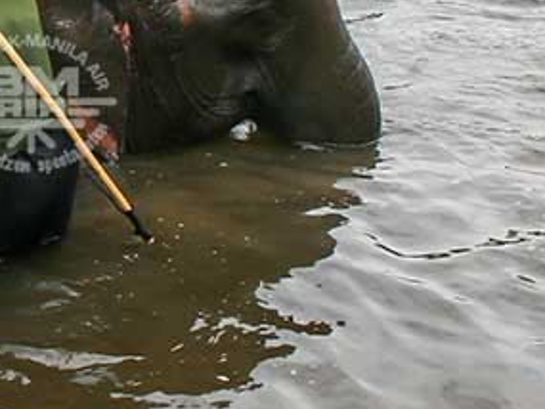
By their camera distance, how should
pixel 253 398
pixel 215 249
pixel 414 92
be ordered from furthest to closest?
pixel 414 92, pixel 215 249, pixel 253 398

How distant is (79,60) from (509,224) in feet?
5.96

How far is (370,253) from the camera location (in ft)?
20.6

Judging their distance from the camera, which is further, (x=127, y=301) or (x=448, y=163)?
(x=448, y=163)

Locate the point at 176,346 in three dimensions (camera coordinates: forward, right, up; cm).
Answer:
(550, -32, -48)

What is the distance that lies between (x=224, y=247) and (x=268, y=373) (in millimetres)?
933

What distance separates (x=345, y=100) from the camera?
23.2ft

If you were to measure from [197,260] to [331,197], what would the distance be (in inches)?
33.0

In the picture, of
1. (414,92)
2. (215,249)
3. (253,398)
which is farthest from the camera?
(414,92)

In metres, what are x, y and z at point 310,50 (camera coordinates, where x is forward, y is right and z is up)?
(6.88, 0.16, 0.65)

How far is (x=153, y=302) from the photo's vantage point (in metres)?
5.77

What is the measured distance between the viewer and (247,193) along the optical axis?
21.9 feet

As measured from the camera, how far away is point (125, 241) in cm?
621

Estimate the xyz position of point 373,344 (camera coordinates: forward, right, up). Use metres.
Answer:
(5.61, 0.33, -0.47)

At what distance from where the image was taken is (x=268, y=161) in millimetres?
6956

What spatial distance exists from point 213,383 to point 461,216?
172 cm

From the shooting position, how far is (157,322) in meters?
5.65

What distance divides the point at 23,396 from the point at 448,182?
2491mm

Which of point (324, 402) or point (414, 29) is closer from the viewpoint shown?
point (324, 402)

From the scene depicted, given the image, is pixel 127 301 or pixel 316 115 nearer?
pixel 127 301

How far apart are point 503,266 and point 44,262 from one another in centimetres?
170

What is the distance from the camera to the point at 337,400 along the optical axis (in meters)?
5.25

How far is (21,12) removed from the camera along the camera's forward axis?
216 inches
